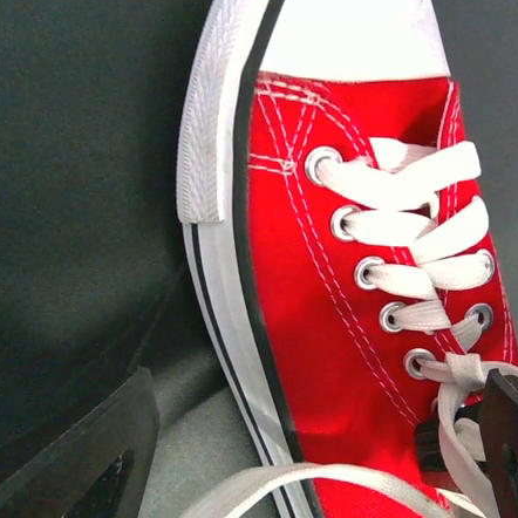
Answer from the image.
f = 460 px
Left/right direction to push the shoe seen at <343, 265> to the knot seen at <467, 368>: right.
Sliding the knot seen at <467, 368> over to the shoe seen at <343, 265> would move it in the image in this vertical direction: up.
